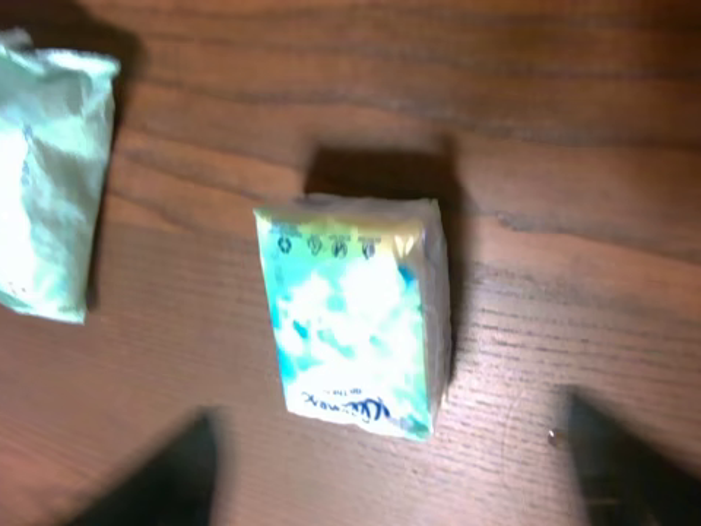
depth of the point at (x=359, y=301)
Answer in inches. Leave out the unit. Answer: 5.0
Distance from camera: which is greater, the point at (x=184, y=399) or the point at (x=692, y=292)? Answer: point at (x=184, y=399)
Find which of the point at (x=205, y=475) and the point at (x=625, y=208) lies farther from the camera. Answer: point at (x=625, y=208)
